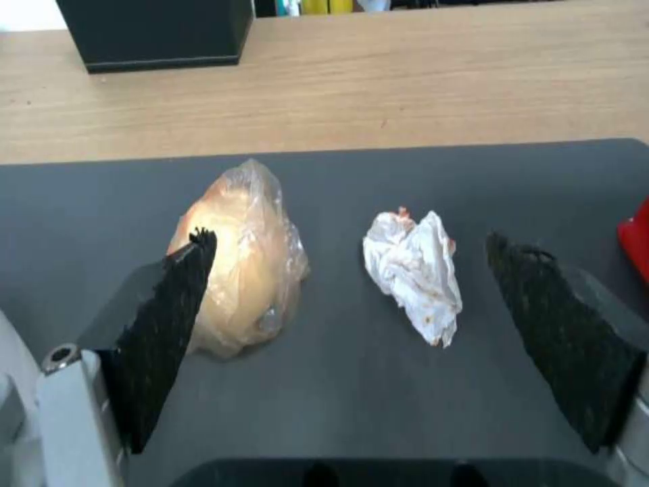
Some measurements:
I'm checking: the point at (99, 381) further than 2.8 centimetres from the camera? yes
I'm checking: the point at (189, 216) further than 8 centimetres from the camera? yes
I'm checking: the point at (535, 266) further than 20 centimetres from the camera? no
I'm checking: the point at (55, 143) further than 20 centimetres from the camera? yes
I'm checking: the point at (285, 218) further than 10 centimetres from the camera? yes
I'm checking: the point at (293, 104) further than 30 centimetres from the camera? yes
